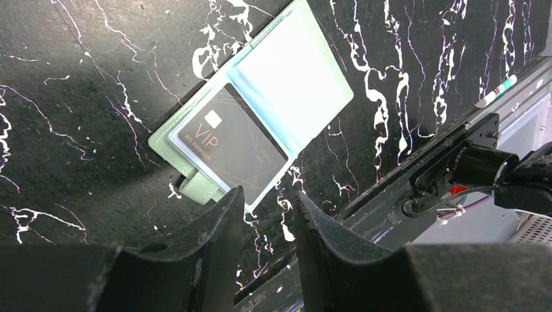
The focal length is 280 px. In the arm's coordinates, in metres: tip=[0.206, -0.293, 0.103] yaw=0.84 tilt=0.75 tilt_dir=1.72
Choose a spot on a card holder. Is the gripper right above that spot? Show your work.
Card holder: at (284, 74)
Where the gripper would land: (218, 155)
Gap right in the picture ≈ 0.058 m
Gap up in the picture ≈ 0.057 m
Picture right, in the arm's axes = (cos(yaw), sin(yaw)) = (cos(0.84), sin(0.84)) = (0.667, 0.745)
Picture up, in the arm's axes = (-sin(yaw), cos(yaw)) = (-0.745, 0.667)
Move = gap right × picture right + gap up × picture up = 0.058 × (0.667, 0.745) + 0.057 × (-0.745, 0.667) = (-0.004, 0.081) m
Goal = tip + move = (0.206, -0.293) + (-0.004, 0.081) = (0.202, -0.212) m
Distance to move = √((-0.004)² + 0.081²) = 0.081 m
Lined up (within 0.02 m)? 0.081 ≥ 0.02, so no
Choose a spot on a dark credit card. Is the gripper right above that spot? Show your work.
Dark credit card: at (224, 134)
Where the gripper would land: (218, 155)
Gap right in the picture ≈ 0.007 m
Gap up in the picture ≈ 0.014 m
Picture right, in the arm's axes = (cos(yaw), sin(yaw)) = (cos(0.84), sin(0.84)) = (0.667, 0.745)
Picture up, in the arm's axes = (-sin(yaw), cos(yaw)) = (-0.745, 0.667)
Move = gap right × picture right + gap up × picture up = 0.007 × (0.667, 0.745) + 0.014 × (-0.745, 0.667) = (-0.006, 0.015) m
Goal = tip + move = (0.206, -0.293) + (-0.006, 0.015) = (0.200, -0.278) m
Distance to move = √((-0.006)² + 0.015²) = 0.016 m
Lined up (within 0.02 m)? 0.016 < 0.02, so yes
